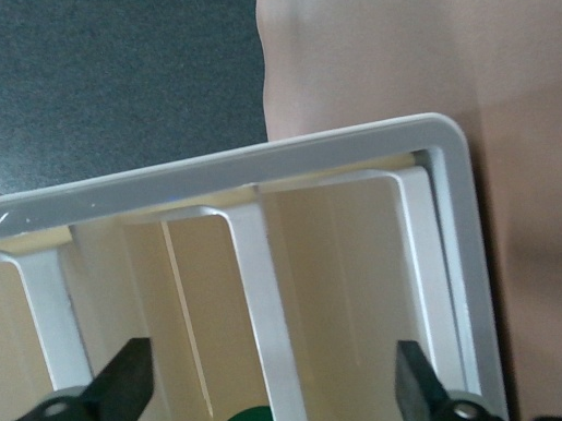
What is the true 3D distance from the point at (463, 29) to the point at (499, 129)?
4.0 cm
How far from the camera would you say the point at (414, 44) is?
18.5 cm
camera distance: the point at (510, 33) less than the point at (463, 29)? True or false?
true
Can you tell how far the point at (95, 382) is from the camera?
12.5 cm
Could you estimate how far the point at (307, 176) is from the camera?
14.6 cm
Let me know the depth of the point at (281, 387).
15.7 cm
